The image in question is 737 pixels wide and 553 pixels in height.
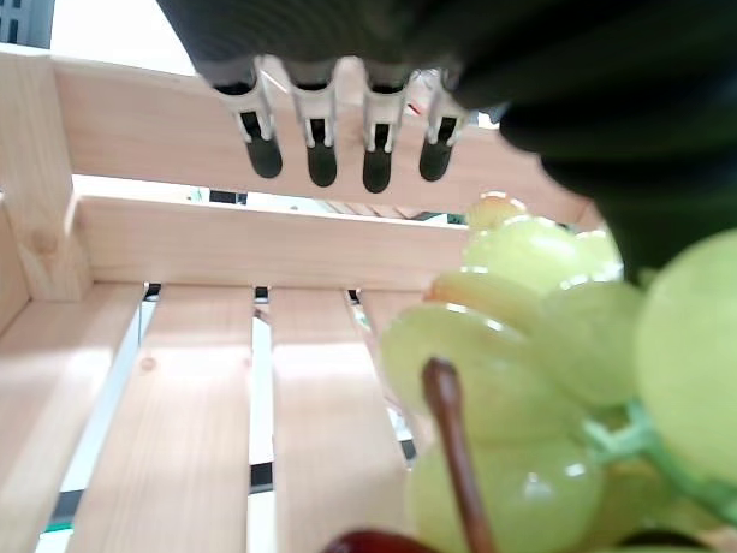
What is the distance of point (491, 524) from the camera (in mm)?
66

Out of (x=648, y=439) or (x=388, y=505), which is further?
(x=388, y=505)

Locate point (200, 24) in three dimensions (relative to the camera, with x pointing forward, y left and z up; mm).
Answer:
(72, 30, 45)

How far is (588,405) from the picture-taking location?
74 mm

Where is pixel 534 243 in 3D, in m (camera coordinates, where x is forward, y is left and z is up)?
(0.106, -0.046, 0.009)

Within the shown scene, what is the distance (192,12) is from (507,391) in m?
0.091

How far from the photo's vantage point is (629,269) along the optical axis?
0.067 meters

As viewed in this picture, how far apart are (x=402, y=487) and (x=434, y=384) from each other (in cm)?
5.5

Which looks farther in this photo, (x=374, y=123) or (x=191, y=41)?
(x=374, y=123)

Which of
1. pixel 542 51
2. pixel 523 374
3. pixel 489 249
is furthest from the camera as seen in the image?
pixel 489 249

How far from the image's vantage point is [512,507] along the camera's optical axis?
0.217 ft

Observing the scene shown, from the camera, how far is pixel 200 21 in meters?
0.071

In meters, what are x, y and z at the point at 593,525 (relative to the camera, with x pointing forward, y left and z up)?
(0.069, -0.043, -0.048)

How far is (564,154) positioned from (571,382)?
0.043 metres

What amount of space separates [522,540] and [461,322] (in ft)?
0.134

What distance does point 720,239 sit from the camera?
0.198 feet

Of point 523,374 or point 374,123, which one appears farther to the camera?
point 374,123

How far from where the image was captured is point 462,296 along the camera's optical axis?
7.7 centimetres

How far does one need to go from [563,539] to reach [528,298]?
0.045 meters

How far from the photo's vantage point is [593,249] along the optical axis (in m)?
0.103

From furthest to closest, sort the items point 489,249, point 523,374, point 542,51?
1. point 489,249
2. point 523,374
3. point 542,51

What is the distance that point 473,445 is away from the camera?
72 mm
